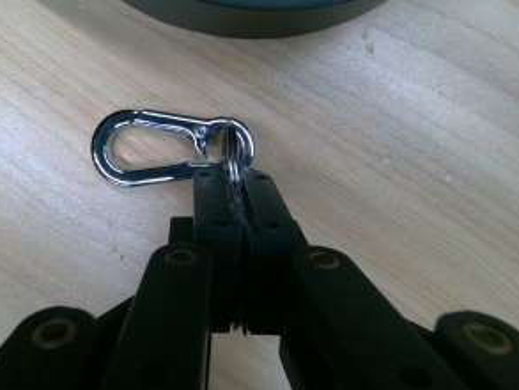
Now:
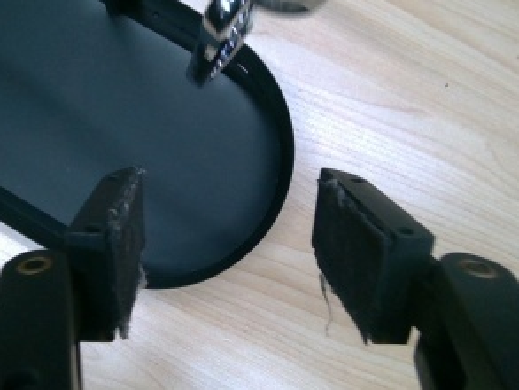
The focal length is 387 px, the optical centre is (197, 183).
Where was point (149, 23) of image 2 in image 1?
out of view
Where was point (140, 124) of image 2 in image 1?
out of view
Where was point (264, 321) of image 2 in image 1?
[427, 149]
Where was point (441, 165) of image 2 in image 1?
out of view
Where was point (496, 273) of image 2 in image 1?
on the gripper
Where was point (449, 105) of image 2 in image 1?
out of view
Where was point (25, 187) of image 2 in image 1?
out of view
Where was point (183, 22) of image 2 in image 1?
out of view
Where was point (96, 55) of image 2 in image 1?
out of view
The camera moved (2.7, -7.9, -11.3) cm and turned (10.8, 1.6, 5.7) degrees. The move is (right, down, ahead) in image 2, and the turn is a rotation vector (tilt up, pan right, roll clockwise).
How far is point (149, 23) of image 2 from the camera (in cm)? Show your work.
In image 1: out of view, so can't triangulate
Estimated depth: about 24.2 cm
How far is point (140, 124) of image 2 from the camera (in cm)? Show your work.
In image 1: out of view, so can't triangulate
Estimated depth: about 24.1 cm
